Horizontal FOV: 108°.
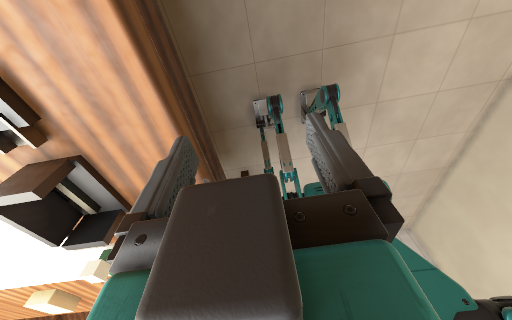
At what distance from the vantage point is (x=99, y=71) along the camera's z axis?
0.846 ft

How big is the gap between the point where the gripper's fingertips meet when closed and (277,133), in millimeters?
511

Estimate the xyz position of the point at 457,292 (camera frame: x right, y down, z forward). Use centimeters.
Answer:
(34.9, 23.0, 32.4)

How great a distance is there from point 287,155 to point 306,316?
59.4 cm

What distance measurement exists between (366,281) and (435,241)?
257.4 cm

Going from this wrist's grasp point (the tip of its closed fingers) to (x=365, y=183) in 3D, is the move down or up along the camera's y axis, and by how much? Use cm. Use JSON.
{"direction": "down", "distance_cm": 2.8}

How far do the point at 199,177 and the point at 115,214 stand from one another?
8.30 inches

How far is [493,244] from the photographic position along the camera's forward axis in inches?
51.90

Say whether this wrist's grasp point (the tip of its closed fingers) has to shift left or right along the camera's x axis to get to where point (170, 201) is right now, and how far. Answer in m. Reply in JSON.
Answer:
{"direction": "left", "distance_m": 0.044}

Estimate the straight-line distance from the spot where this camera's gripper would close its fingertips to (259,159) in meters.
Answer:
1.23

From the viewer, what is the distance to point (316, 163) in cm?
13.3

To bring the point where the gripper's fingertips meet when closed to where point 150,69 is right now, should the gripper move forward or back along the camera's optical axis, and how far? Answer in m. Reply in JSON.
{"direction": "forward", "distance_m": 0.108}

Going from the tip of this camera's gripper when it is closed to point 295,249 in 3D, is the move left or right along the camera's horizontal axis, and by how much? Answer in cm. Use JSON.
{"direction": "right", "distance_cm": 1.9}

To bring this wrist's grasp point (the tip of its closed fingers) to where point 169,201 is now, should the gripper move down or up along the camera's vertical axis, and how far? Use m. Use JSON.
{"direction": "down", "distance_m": 0.042}

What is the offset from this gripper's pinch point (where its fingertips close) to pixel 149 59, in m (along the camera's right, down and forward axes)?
(-0.145, -0.125, 0.108)

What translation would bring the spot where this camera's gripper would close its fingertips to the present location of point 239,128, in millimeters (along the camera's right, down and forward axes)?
(-101, -186, 1054)

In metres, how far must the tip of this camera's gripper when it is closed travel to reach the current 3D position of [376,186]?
0.10

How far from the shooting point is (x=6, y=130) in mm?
301

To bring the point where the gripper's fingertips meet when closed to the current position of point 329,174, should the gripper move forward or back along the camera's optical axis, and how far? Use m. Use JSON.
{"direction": "back", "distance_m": 0.048}

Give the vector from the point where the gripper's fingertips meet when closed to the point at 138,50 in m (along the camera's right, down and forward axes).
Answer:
(-0.149, -0.127, 0.090)
